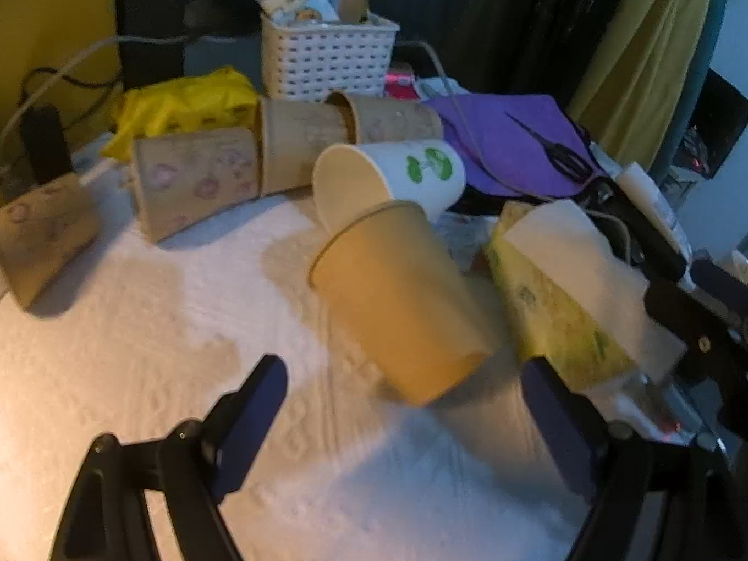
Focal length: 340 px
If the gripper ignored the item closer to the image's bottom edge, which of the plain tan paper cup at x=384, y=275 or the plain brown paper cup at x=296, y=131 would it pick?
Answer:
The plain brown paper cup.
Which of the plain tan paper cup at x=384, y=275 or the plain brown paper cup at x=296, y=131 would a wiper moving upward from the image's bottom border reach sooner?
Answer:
The plain tan paper cup.
